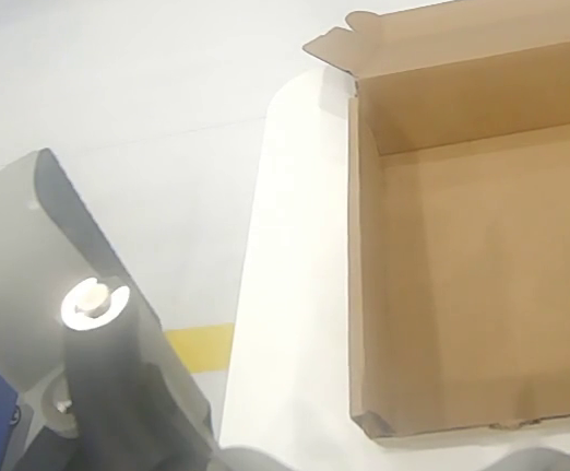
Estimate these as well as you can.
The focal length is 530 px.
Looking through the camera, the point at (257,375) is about 34.9 centimeters away.
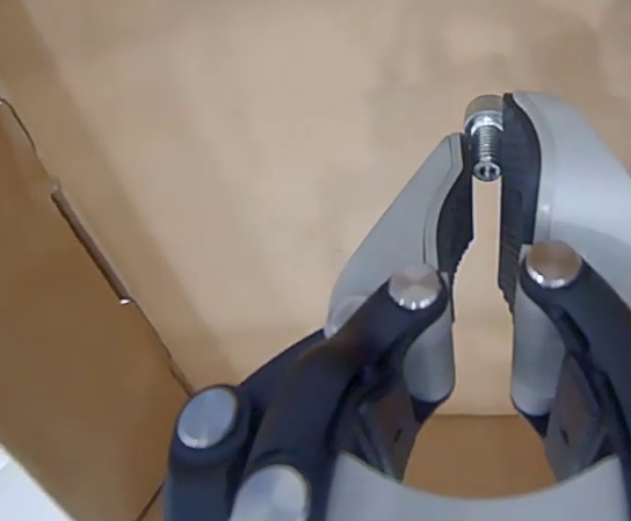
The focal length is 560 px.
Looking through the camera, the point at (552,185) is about 9.5 centimeters away.
